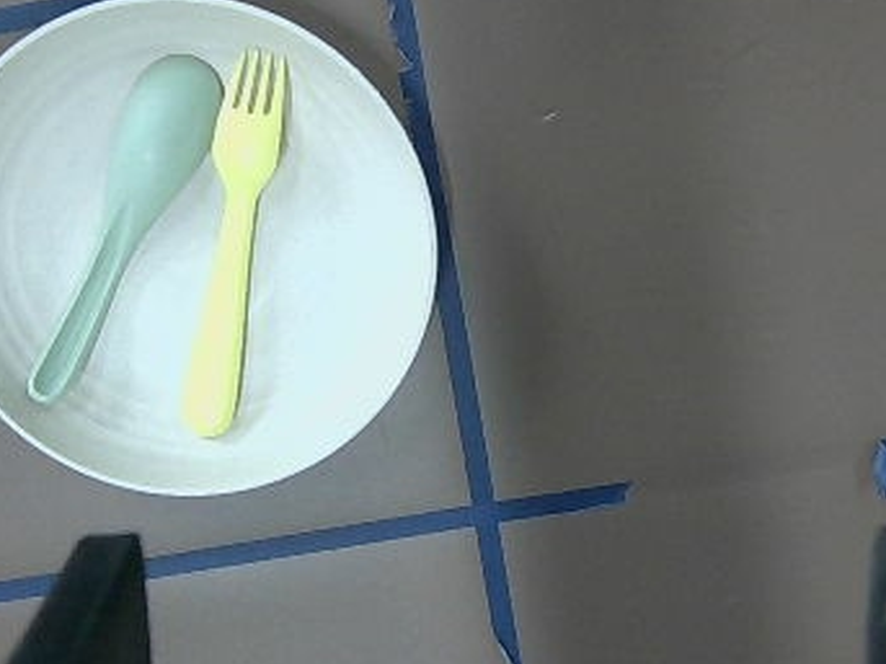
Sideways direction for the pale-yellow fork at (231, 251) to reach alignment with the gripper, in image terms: right.
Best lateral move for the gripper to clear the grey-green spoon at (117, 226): right.
